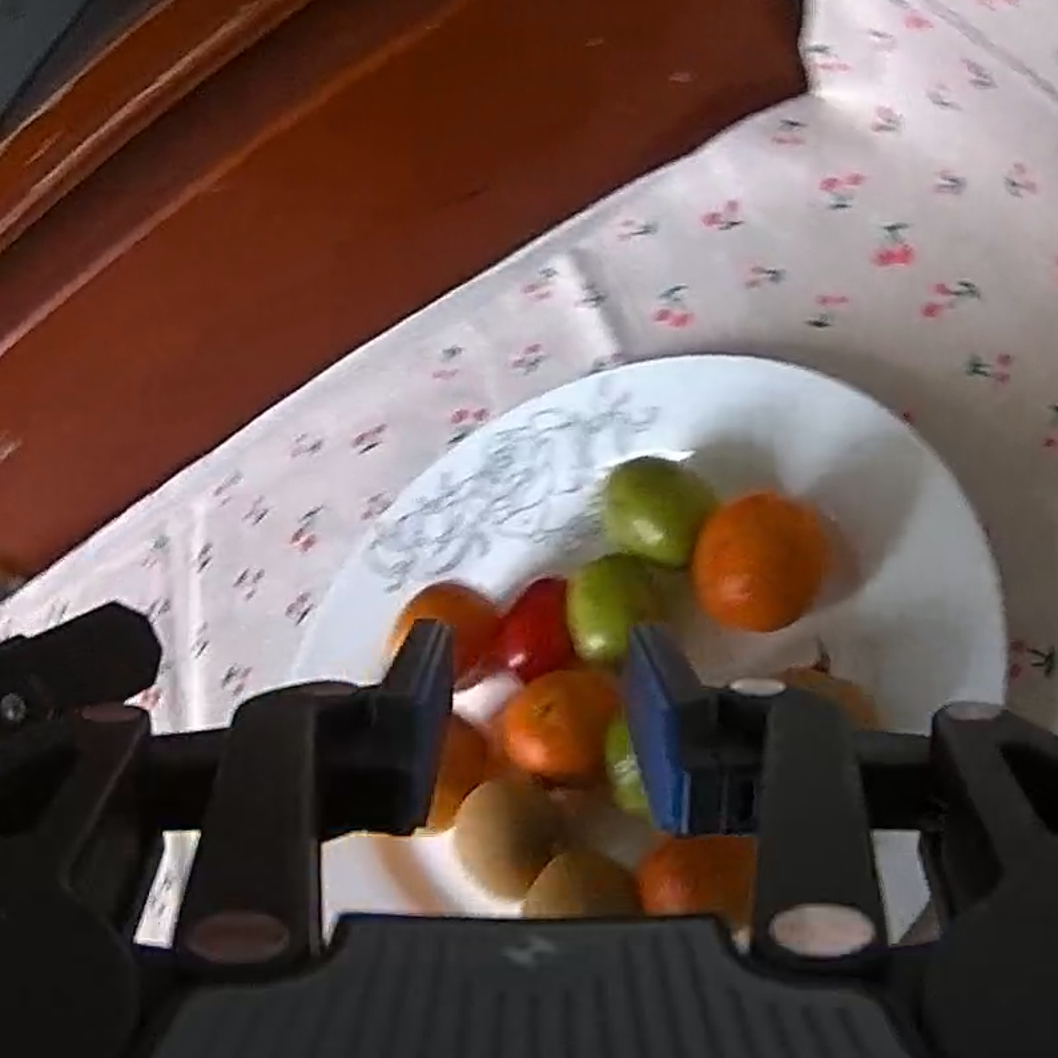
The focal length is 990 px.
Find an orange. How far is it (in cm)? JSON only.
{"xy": [759, 559], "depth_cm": 22.1}
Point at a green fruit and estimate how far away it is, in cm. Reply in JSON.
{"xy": [656, 505], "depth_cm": 25.0}
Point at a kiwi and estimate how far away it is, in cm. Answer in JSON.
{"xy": [509, 829], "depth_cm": 21.4}
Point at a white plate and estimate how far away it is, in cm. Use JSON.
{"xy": [908, 612], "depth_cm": 21.4}
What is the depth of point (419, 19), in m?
0.313
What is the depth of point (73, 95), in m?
0.286
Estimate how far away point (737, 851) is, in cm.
18.2
